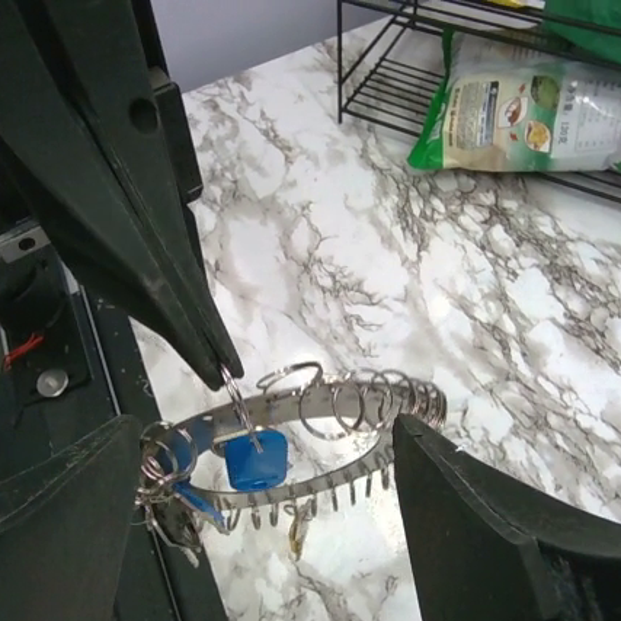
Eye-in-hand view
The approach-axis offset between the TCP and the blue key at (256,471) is 1.0 cm.
